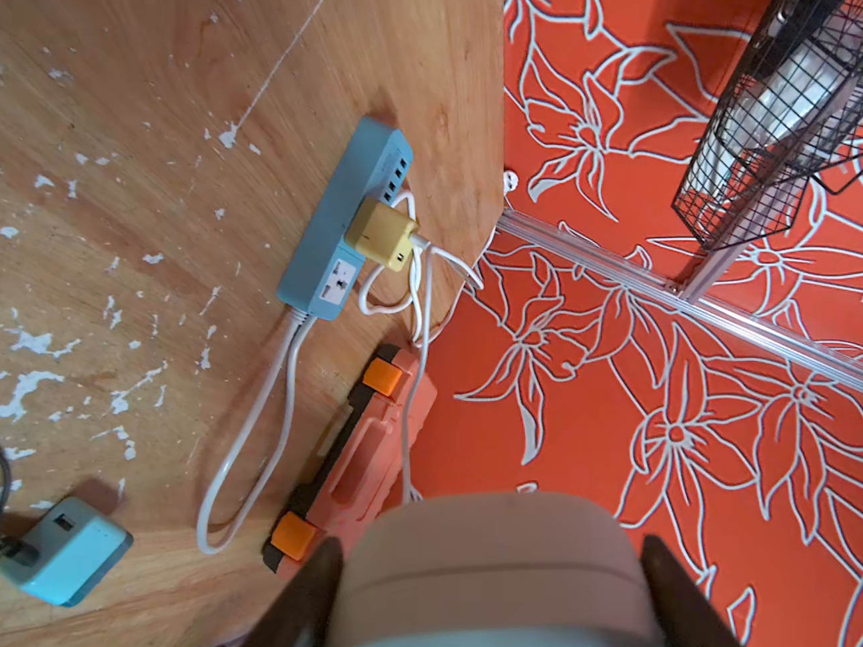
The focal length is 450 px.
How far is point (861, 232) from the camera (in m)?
0.604
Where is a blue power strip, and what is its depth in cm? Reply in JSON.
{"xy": [337, 231], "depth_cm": 35.5}
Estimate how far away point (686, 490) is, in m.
0.766
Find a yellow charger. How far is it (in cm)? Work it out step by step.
Pixel: (380, 233)
Edges: (352, 220), (413, 249)
Apparent size = √((413 − 352)² + (249 − 220)²) = 68 px
Physical size ≈ 5.2 cm
Distance = focal length × physical size ÷ apparent size = 450 × 5.2 ÷ 68 = 34.4 cm
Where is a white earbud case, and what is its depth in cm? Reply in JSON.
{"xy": [492, 584], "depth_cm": 6.8}
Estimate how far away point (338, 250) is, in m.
0.358
